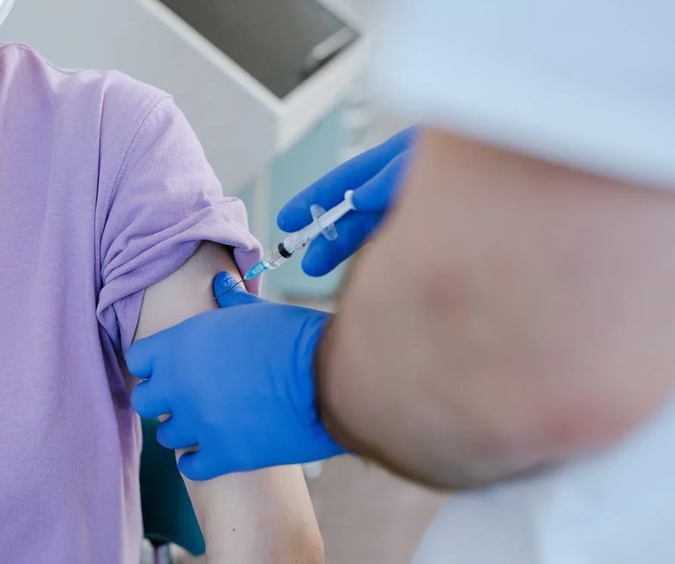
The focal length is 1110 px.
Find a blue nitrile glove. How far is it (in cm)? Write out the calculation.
Pixel: (235, 386)
Opposite edges: (127, 365), (313, 399)
Apparent size = √((313 − 127)² + (399 − 365)²) = 189 px
True size ≈ 10.8 cm
Distance from the camera = focal length × true size / apparent size = 1110 × 10.8 / 189 = 63.4 cm
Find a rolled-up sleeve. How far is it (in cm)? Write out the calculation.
Pixel: (162, 217)
Opposite edges: (119, 346), (189, 127)
Apparent size = √((189 − 119)² + (346 − 127)²) = 230 px
True size ≈ 14.0 cm
Distance from the camera = focal length × true size / apparent size = 1110 × 14.0 / 230 = 67.6 cm
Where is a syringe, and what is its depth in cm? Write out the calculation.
Pixel: (303, 235)
Opposite edges: (245, 279), (353, 193)
Apparent size = √((353 − 245)² + (279 − 193)²) = 138 px
True size ≈ 8.8 cm
Distance from the camera = focal length × true size / apparent size = 1110 × 8.8 / 138 = 70.8 cm
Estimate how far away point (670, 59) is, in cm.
44.0
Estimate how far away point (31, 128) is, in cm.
69.0
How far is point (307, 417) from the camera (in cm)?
61.7
